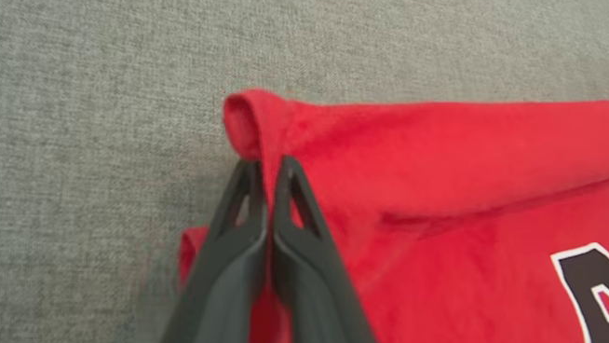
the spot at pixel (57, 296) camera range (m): 0.10
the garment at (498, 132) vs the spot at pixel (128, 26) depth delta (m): 0.04
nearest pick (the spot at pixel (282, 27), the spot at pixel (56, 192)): spot at pixel (56, 192)
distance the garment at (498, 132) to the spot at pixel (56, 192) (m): 0.15
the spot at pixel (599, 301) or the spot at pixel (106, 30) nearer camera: spot at pixel (106, 30)
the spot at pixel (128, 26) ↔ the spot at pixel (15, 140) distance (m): 0.05
